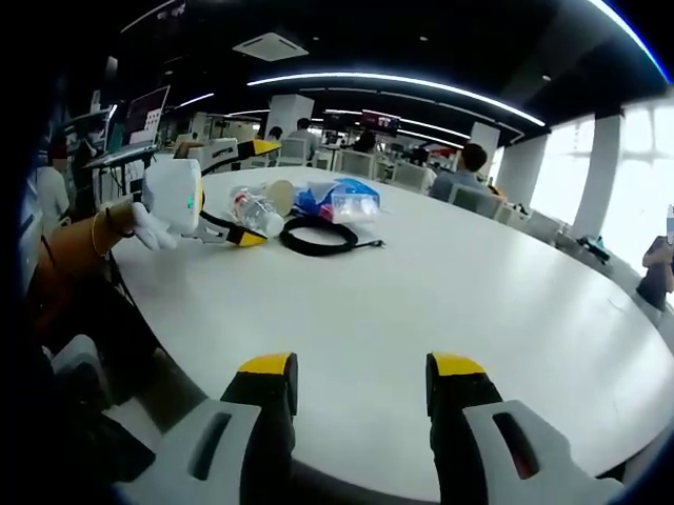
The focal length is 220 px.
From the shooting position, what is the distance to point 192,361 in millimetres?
123

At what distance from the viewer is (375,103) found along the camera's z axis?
4.95 metres

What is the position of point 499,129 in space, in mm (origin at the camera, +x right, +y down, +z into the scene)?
(3796, -3374, 4319)

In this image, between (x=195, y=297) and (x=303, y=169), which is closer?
(x=195, y=297)

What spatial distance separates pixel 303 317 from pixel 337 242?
0.606ft

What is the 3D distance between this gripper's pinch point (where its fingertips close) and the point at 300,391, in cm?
6.5

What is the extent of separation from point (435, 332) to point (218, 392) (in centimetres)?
20.8

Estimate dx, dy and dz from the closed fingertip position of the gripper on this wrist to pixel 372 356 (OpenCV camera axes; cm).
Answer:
(0.2, 2.9, 4.9)

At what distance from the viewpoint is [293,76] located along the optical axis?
367.4 cm

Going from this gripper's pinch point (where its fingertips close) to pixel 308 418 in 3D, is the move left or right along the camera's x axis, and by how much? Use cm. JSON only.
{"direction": "left", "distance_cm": 4.3}

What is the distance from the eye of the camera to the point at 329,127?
3.61m

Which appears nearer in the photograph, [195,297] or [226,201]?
[195,297]

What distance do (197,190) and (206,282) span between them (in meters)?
0.10

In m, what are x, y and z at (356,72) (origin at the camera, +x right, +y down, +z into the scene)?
(-0.006, -3.722, 3.353)

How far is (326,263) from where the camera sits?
29.9 cm

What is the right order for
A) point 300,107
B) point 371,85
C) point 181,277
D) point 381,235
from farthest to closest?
point 300,107 > point 371,85 > point 381,235 > point 181,277

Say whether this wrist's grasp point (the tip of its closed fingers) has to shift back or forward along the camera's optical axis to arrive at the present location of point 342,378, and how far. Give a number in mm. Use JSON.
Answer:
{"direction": "forward", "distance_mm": 24}

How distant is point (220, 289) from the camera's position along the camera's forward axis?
0.20m

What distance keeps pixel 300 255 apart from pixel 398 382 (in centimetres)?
21.2

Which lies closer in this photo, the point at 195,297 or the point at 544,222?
the point at 195,297

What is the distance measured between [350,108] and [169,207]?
21.028ft

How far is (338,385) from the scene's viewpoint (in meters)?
0.14

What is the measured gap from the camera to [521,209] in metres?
2.68

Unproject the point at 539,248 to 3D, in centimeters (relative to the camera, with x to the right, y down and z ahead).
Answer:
(83.8, -3.6, 77.0)

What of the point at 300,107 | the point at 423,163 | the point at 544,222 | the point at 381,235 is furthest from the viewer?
the point at 300,107

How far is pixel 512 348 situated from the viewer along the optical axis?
8.03 inches

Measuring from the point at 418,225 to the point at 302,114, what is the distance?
249.72 inches
